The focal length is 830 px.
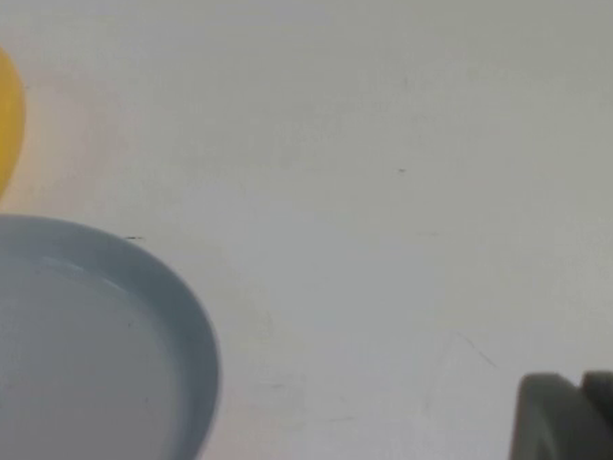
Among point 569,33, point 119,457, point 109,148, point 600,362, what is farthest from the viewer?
point 569,33

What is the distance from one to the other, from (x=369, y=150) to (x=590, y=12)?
285mm

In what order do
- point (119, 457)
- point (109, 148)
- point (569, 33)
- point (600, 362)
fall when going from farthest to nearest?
point (569, 33)
point (109, 148)
point (600, 362)
point (119, 457)

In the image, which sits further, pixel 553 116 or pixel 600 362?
pixel 553 116

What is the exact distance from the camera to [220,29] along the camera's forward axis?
58.4 cm

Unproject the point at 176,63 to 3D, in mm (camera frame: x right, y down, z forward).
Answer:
(-84, -107, 539)

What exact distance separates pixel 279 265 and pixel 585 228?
164mm

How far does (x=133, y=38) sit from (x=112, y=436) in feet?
1.105

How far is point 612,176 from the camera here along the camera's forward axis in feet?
1.572

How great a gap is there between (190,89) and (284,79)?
0.202ft

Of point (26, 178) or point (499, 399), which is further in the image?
point (26, 178)

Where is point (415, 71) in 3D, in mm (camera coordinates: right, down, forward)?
(72, -104, 560)

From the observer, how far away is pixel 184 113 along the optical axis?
49.1cm

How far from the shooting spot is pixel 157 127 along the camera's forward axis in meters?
0.476

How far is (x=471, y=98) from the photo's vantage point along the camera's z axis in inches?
21.12

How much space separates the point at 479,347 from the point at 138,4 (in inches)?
14.89

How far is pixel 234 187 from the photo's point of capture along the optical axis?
0.437m

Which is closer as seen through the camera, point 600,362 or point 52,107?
point 600,362

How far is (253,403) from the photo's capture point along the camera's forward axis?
1.056 feet

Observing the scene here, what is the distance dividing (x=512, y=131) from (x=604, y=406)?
1.382 feet

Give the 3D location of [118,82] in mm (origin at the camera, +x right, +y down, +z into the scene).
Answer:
(-116, -90, 513)

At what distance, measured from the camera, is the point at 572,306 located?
1.271 feet

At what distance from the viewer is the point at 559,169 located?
1.575ft
